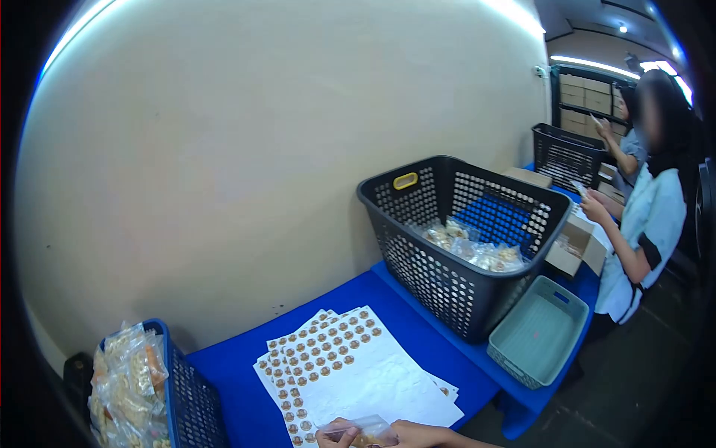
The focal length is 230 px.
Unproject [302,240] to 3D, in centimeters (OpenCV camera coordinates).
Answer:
(-19.1, 7.4, 69.7)

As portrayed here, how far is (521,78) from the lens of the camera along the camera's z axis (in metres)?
1.089

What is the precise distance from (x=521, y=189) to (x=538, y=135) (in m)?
1.037

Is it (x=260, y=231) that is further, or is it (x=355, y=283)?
(x=355, y=283)

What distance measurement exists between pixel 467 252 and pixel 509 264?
0.195 m

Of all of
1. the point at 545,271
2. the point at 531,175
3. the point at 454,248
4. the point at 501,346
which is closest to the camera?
the point at 501,346

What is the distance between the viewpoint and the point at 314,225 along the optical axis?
0.714 metres

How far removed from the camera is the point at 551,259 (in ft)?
1.605

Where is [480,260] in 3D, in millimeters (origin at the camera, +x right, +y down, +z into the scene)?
(372, 139, 654)

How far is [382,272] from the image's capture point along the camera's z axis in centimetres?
80.4

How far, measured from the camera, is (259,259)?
65.9 cm

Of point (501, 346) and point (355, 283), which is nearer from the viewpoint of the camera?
point (501, 346)

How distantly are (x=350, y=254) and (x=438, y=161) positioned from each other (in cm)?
47.4

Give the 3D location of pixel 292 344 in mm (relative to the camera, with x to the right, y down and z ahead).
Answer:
(-227, 409, 626)

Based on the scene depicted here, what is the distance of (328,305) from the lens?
0.753m

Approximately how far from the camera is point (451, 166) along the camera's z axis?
808mm

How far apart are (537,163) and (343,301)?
1.375 m

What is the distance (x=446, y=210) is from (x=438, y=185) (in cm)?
11.2

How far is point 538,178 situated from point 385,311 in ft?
4.561

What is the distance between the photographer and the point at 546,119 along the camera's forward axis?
138.0cm

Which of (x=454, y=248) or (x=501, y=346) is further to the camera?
(x=454, y=248)

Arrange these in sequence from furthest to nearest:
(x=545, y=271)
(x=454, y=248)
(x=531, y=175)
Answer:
(x=531, y=175), (x=454, y=248), (x=545, y=271)

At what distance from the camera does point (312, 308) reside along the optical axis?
75.2 centimetres
